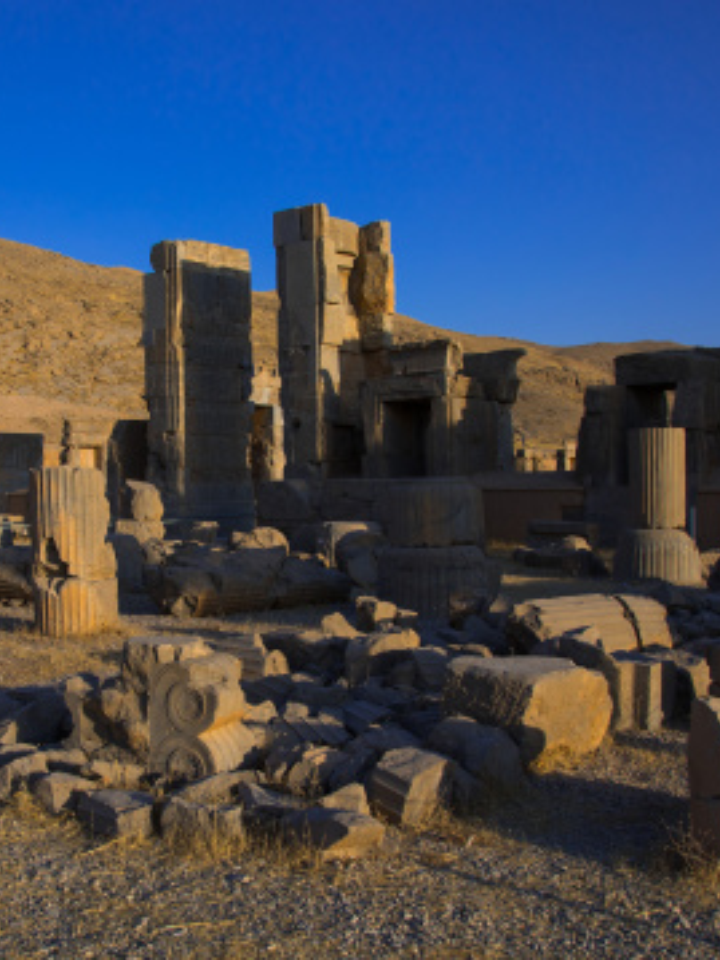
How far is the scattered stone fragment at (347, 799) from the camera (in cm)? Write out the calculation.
Edges: (319, 800), (370, 809)
Actual span: about 23.2 cm
Apparent span = sqrt((370 - 319)^2 + (809 - 800)^2) = 52 px
Focal length: about 1000 px
Depth = focal length * actual span / apparent span = 1000 * 23.2 / 52 = 446.2 cm
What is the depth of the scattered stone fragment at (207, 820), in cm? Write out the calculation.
Edges: (158, 818), (245, 830)
Actual span: about 37.2 cm
Apparent span = sqrt((245 - 158)^2 + (830 - 818)^2) = 88 px
Depth = focal length * actual span / apparent span = 1000 * 37.2 / 88 = 422.7 cm
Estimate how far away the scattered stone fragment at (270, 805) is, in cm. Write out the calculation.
Edges: (239, 784), (303, 808)
Actual span: about 30.6 cm
Apparent span = sqrt((303 - 239)^2 + (808 - 784)^2) = 68 px
Depth = focal length * actual span / apparent span = 1000 * 30.6 / 68 = 450.0 cm
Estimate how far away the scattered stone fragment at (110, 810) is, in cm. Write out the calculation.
Edges: (75, 812), (153, 812)
Actual span: about 34.7 cm
Apparent span = 153 - 75 = 78 px
Depth = focal length * actual span / apparent span = 1000 * 34.7 / 78 = 444.9 cm
